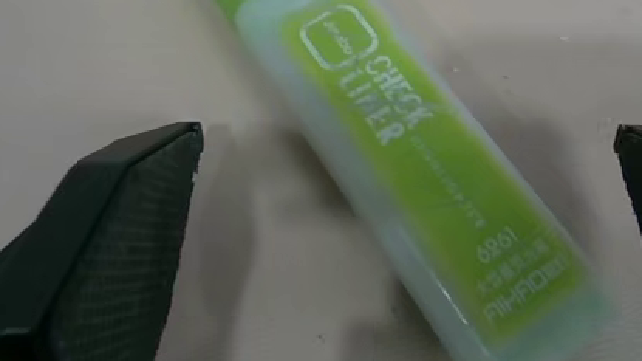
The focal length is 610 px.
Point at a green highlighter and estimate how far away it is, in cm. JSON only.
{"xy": [503, 285], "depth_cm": 8.7}
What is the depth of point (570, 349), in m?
0.086
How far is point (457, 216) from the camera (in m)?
0.090
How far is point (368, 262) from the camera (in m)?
0.102
